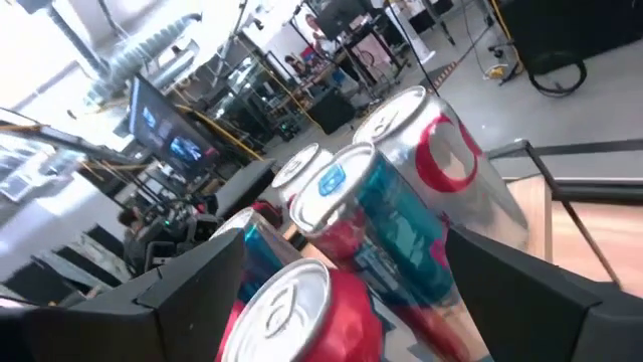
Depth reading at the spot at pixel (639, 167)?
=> Looks like 1.30 meters.
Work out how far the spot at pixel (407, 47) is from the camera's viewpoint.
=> The camera is 4.67 meters from the spot at pixel (407, 47).
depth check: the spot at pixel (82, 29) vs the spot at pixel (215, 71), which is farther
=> Looks like the spot at pixel (215, 71).
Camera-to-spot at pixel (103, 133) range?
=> About 4.58 meters from the camera.
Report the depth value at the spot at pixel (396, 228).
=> Somewhere near 0.14 meters.
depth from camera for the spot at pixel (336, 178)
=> Close to 0.16 meters.
